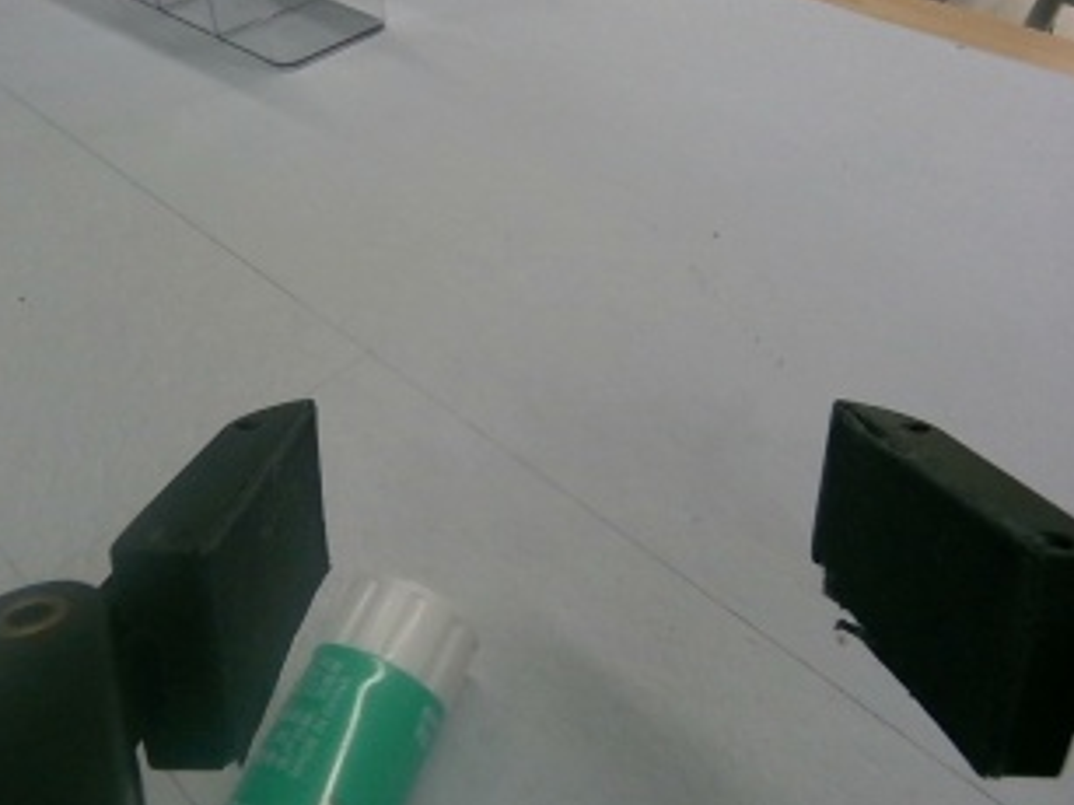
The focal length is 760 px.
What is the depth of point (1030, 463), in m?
0.18
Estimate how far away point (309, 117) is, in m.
0.28
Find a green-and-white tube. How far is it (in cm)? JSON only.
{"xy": [358, 726], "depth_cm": 11.8}
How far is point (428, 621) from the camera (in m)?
0.13
